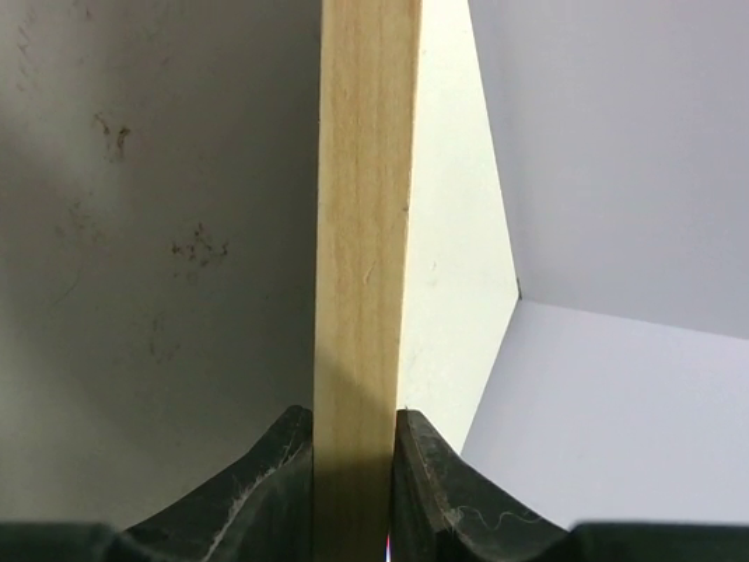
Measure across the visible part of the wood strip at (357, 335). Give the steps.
Real size ≈ 1.5 cm
Endpoints: (315, 334), (399, 337)
Apparent size = √((399 - 315)² + (337 - 334)²) = 84 px
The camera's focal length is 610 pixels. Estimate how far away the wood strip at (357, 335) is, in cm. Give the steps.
Distance from the camera = focal length · real size / apparent size = 610 · 1.5 / 84 = 10.9 cm
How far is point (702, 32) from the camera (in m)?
0.482
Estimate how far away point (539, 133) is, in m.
0.636
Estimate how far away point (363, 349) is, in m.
0.110
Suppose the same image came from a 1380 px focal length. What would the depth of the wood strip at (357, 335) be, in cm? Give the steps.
Distance from the camera = focal length · real size / apparent size = 1380 · 1.5 / 84 = 24.6 cm
